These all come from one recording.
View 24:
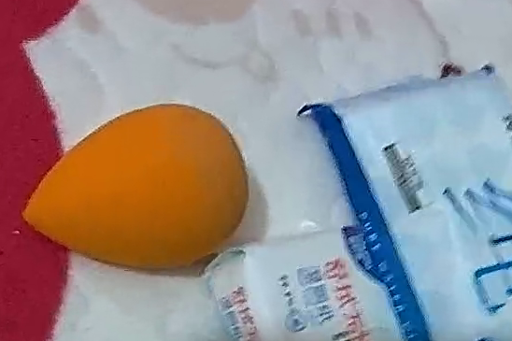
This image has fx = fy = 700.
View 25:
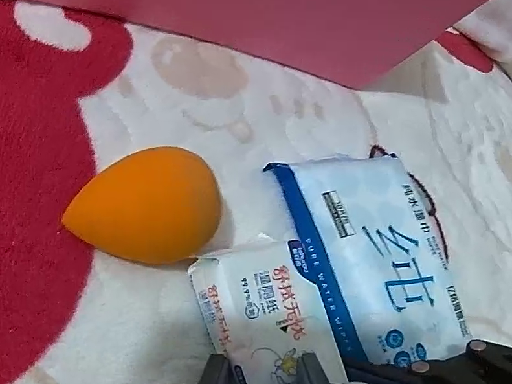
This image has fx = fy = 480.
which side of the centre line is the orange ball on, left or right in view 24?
left
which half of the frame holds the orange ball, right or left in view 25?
left
